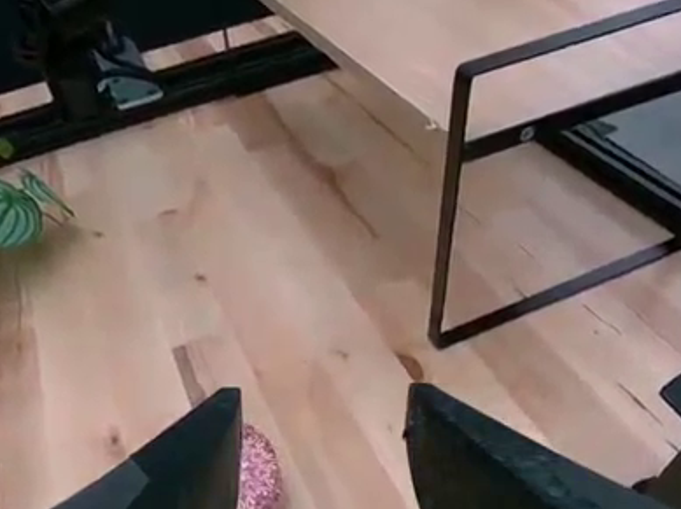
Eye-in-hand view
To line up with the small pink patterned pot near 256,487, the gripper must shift left.
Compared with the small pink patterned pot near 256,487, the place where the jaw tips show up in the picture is higher.
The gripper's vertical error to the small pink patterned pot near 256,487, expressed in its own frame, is 0.120 meters down.
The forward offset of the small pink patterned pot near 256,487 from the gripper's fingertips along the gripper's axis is 0.129 meters.
